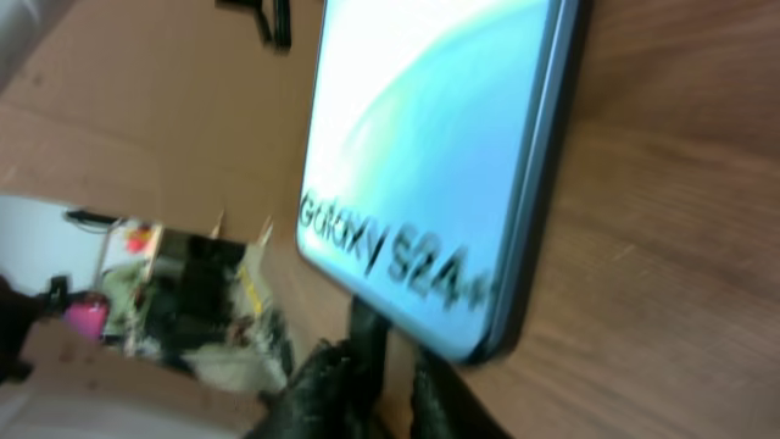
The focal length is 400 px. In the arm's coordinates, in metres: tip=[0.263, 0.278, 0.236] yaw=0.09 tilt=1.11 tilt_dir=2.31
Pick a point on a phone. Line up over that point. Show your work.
Phone: pixel (447, 73)
Going straight down, the gripper lands at: (698, 367)
Offset right in the picture ~ 0.042 m (measured in the arm's xy plane; from this camera angle, the point appears left of the landing spot)
Offset up in the picture ~ 0.046 m
Picture right, in the arm's axes = (cos(yaw), sin(yaw)) = (cos(0.09), sin(0.09)) = (0.996, 0.090)
Picture up, in the arm's axes = (-sin(yaw), cos(yaw)) = (-0.090, 0.996)
Move = offset right * picture right + offset up * picture up = 0.042 * (0.996, 0.090) + 0.046 * (-0.090, 0.996) = (0.038, 0.050) m
Target = tip + move = (0.263, 0.278) + (0.038, 0.050) = (0.301, 0.328) m
Length of the move = sqrt(0.038**2 + 0.050**2) = 0.063 m
Lined up already (within 0.02 m)? 0.063 >= 0.02, so no
